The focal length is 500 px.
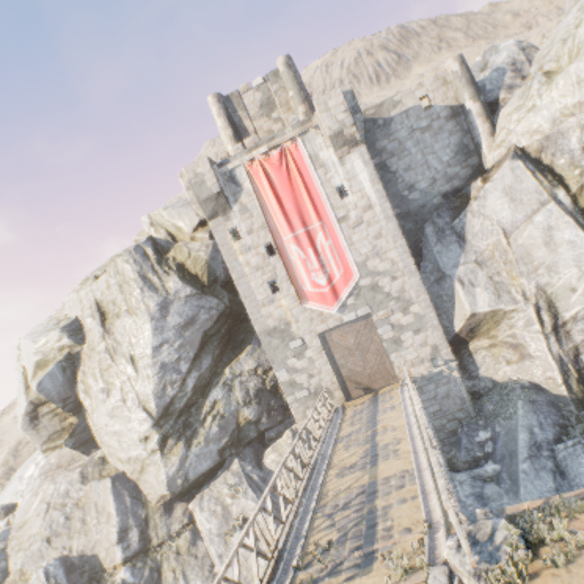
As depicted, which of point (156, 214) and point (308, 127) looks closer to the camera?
point (308, 127)

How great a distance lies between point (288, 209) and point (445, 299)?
9.47 m

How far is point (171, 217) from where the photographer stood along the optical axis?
3225 centimetres

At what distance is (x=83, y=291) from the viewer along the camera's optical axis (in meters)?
33.2

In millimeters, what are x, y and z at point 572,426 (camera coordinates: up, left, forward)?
(-5840, -12124, 20811)

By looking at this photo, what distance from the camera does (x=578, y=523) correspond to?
7.77 meters

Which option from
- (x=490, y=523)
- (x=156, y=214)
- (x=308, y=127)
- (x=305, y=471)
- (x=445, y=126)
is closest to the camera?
(x=490, y=523)

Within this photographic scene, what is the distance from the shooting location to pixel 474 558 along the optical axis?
7.74 meters

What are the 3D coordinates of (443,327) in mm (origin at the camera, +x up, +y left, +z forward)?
(-1969, -8066, 26414)

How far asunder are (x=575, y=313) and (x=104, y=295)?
26.1 meters

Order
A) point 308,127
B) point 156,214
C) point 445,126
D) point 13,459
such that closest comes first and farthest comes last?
point 308,127
point 445,126
point 156,214
point 13,459

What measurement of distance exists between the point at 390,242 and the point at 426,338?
524 cm

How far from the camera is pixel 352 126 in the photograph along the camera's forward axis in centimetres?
2582

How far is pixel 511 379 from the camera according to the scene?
23.7 m

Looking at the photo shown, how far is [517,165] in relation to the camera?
25.1m

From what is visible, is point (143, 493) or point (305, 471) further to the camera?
point (143, 493)

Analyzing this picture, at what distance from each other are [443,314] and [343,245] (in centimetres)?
648

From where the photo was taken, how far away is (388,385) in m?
26.0

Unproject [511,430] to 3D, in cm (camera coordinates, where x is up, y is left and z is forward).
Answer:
(-642, -1005, 2215)

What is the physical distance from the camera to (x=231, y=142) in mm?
32181

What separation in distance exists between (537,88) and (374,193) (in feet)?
30.3

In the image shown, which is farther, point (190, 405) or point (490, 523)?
point (190, 405)

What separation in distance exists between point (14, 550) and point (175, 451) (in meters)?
12.5
